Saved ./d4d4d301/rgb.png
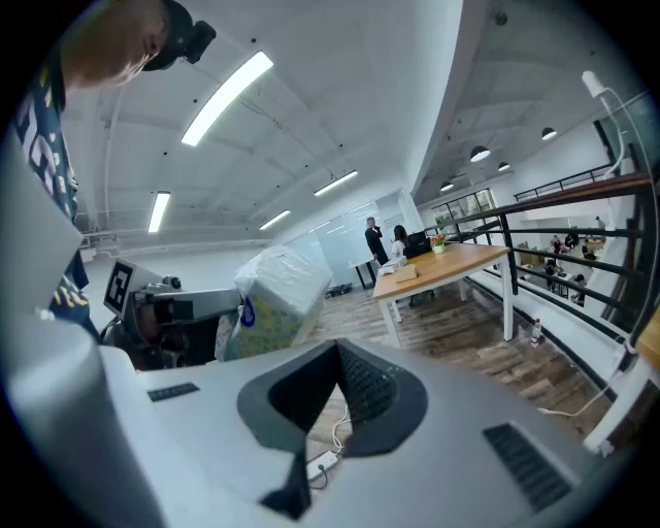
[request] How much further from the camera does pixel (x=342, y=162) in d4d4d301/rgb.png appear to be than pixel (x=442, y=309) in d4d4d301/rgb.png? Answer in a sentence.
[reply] Pixel (x=342, y=162) in d4d4d301/rgb.png sits 212 centimeters further back.
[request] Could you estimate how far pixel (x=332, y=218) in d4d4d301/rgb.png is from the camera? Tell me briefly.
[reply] Depth: 486 centimeters.
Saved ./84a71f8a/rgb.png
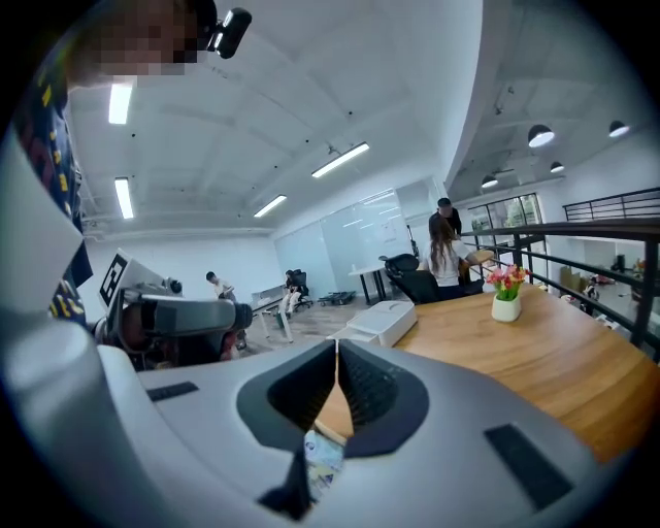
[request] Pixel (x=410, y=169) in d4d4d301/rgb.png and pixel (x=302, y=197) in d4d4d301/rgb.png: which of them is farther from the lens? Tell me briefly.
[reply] Probably pixel (x=302, y=197) in d4d4d301/rgb.png.
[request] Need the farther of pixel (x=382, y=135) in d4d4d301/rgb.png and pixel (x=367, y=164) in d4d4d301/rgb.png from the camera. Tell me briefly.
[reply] Farther: pixel (x=367, y=164) in d4d4d301/rgb.png
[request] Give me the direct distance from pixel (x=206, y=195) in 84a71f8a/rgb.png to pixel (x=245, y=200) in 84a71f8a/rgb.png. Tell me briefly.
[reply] 120 centimeters
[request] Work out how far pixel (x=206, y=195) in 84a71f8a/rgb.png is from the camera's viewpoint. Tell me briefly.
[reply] Looks like 328 centimeters.
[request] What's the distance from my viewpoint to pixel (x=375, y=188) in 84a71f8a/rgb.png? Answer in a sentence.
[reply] That's 335 centimeters.
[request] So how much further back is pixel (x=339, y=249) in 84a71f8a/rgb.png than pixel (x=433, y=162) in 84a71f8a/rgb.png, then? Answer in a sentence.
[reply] That's about 143 centimeters.
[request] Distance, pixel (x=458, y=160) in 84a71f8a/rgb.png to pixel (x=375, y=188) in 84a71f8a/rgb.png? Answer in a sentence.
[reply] It's about 185 centimeters.
